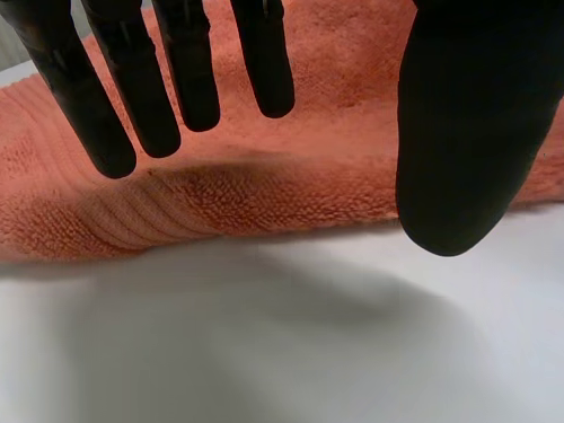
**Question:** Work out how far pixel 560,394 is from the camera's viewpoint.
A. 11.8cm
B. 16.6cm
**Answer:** B.

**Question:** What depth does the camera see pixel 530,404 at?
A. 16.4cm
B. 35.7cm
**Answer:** A.

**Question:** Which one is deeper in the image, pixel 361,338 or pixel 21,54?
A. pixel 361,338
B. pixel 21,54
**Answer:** B.

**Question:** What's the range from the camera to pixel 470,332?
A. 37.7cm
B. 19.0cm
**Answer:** B.

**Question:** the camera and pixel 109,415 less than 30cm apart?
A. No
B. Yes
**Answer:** B.

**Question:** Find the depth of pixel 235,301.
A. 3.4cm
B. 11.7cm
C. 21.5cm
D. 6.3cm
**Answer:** C.

